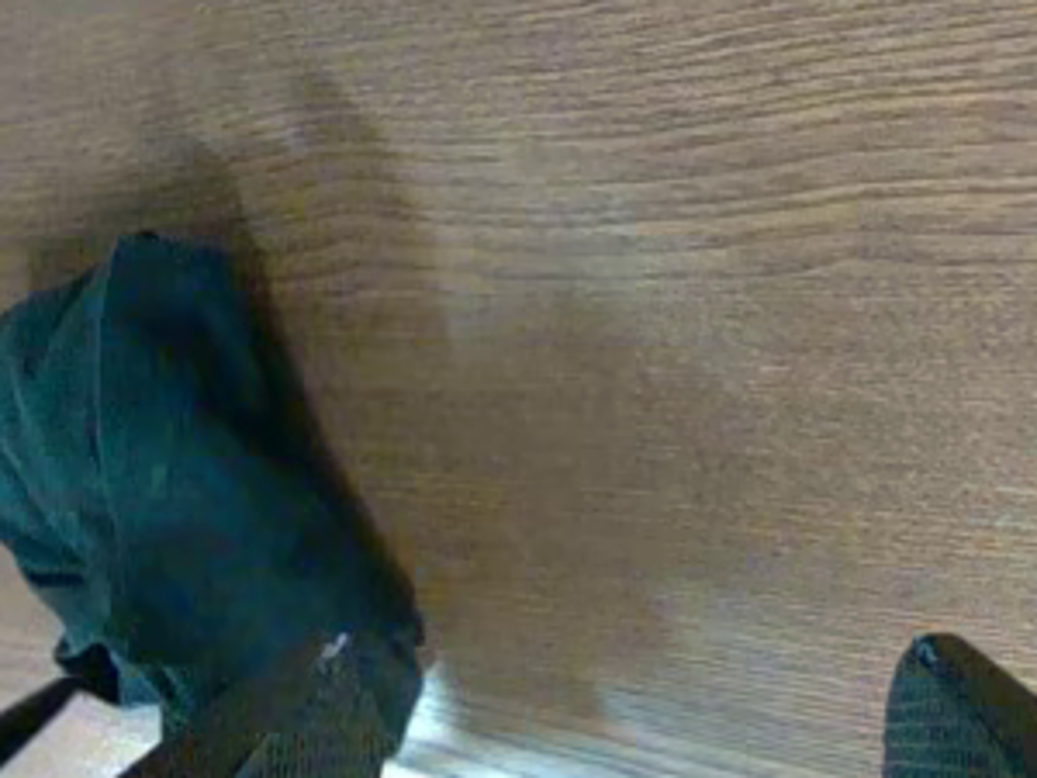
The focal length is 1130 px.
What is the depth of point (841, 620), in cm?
28.5
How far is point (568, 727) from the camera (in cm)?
34.1
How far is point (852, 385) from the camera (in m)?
0.265
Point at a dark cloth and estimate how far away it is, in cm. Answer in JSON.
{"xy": [119, 430], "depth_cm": 30.9}
